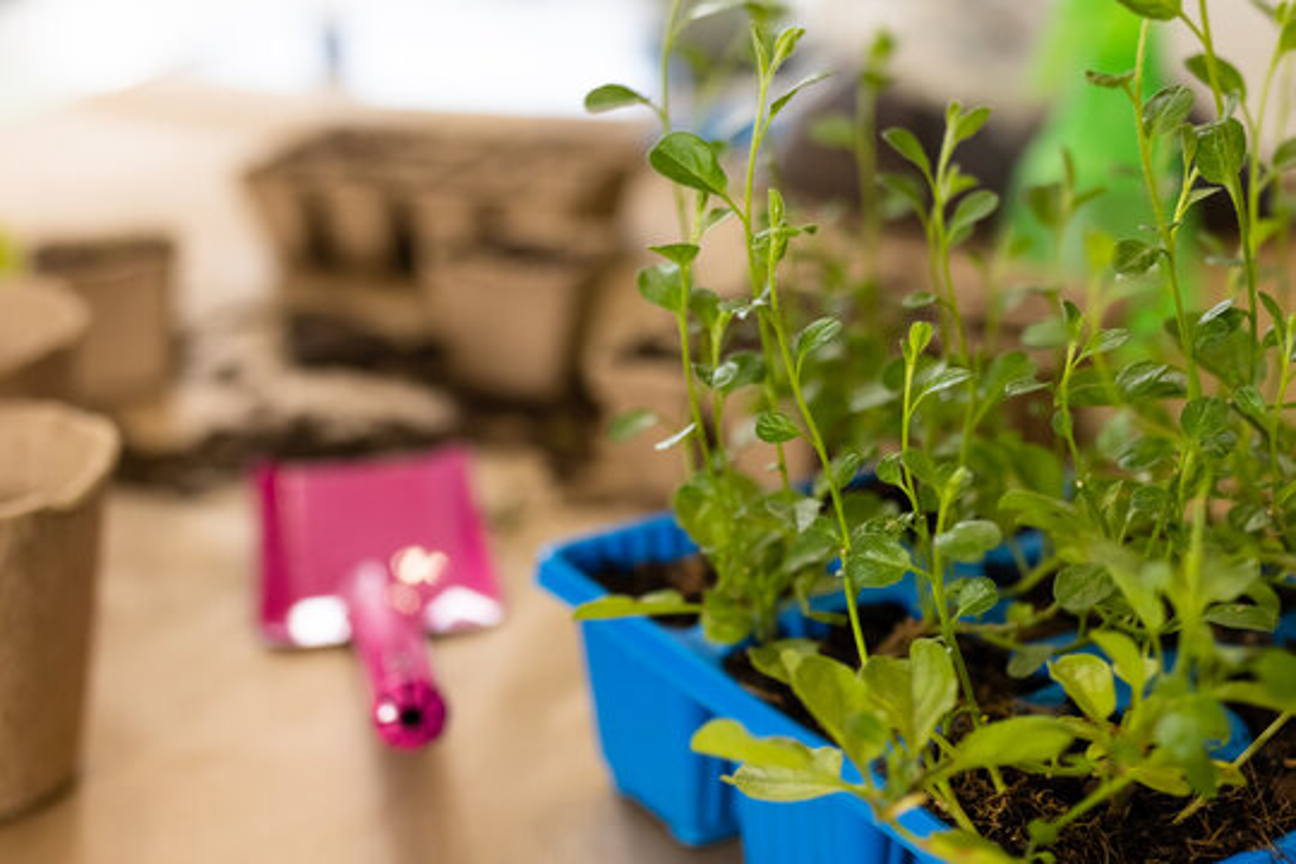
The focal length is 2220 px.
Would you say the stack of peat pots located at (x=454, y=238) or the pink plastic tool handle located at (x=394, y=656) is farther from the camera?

The stack of peat pots.

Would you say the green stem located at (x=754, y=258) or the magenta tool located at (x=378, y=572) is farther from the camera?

The magenta tool.

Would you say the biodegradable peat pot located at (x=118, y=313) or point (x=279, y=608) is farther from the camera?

The biodegradable peat pot located at (x=118, y=313).

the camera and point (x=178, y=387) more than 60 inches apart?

No.

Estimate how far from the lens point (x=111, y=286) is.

92.7 centimetres.

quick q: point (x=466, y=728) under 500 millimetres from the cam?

No.

